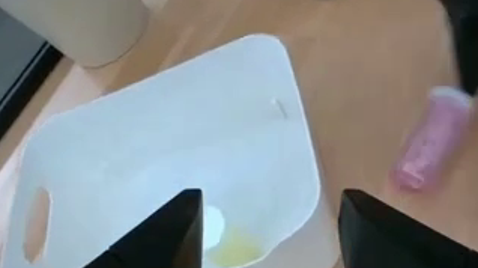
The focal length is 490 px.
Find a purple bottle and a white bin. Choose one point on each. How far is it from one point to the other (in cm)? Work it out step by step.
Purple bottle: pixel (438, 136), depth ≈ 29.8 cm
White bin: pixel (200, 128), depth ≈ 35.4 cm
Difference in the image plane ≈ 14.8 cm
Depth difference = 35.4 - 29.8 = 5.6 cm
Distance = sqrt(difference in the image plane^2 + depth difference^2) = sqrt(14.8^2 + 5.6^2) = 15.8 cm
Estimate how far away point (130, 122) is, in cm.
34.3
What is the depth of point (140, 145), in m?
0.361
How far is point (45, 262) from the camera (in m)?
0.318
